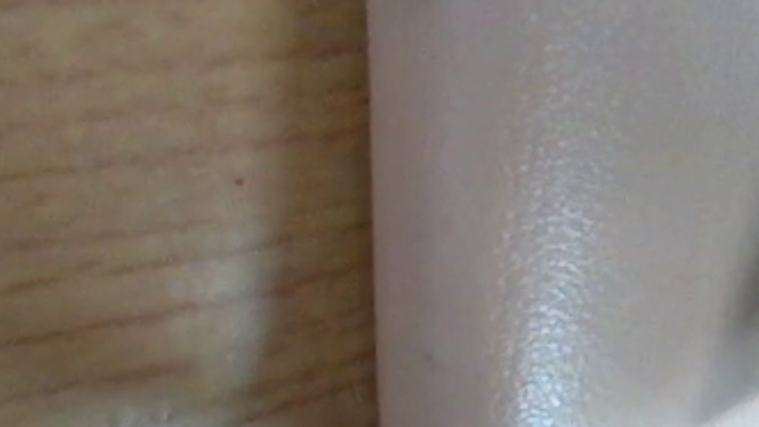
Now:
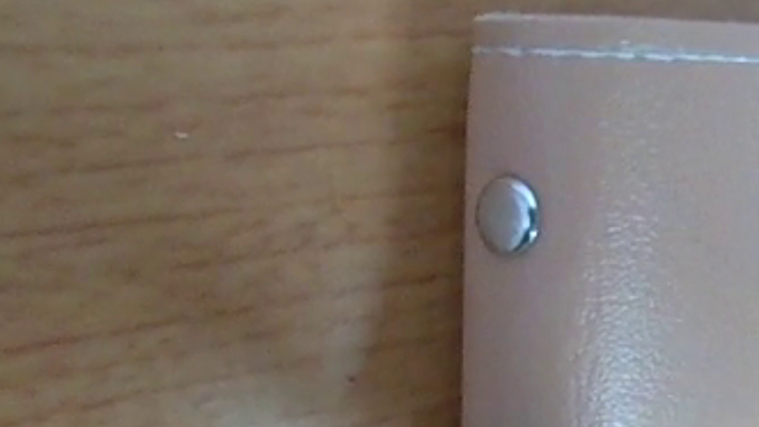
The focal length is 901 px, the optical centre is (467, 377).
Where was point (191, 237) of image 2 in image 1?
out of view
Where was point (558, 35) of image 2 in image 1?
out of view
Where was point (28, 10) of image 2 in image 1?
out of view
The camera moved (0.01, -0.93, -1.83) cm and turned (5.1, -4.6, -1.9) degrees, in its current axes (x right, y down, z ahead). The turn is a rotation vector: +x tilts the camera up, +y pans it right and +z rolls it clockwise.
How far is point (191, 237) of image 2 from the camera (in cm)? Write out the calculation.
Match in image 1: out of view, so can't triangulate
Estimated depth ≈ 7.7 cm
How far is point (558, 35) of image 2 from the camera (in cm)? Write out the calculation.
Match in image 1: out of view, so can't triangulate
Estimated depth ≈ 7.2 cm
